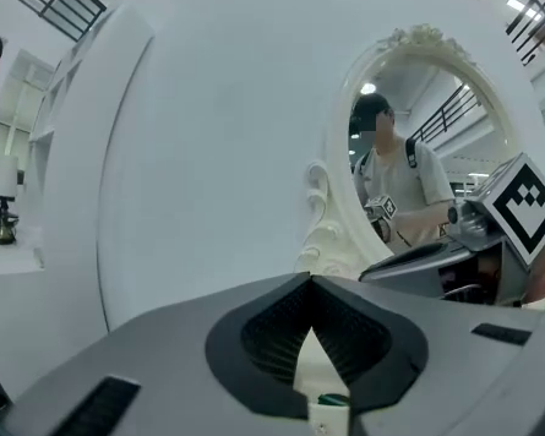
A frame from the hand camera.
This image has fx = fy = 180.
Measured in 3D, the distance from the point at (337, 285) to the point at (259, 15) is 851 millimeters.
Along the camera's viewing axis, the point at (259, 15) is 442 millimeters out.
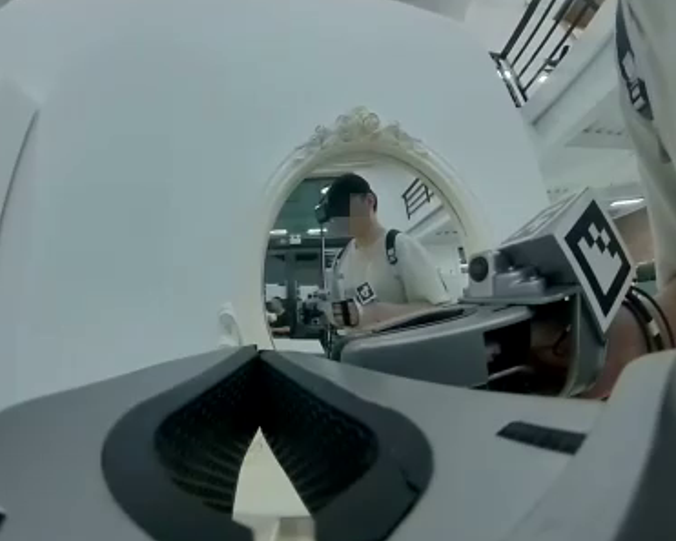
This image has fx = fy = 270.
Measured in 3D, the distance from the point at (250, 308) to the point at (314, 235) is 205 millimeters.
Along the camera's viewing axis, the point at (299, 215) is 594 millimeters out.
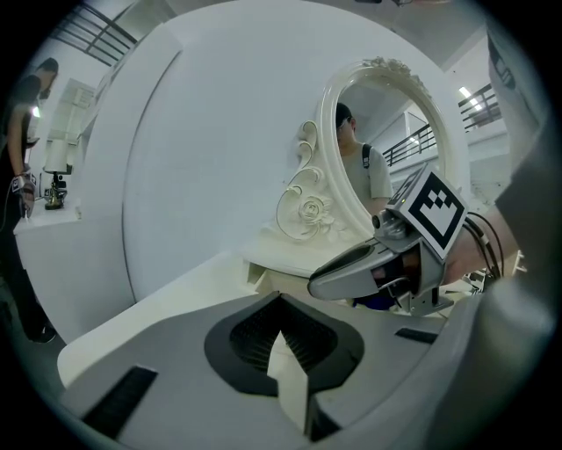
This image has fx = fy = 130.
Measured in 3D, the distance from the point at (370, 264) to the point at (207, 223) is 434 millimeters.
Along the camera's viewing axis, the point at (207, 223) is 398 millimeters out.
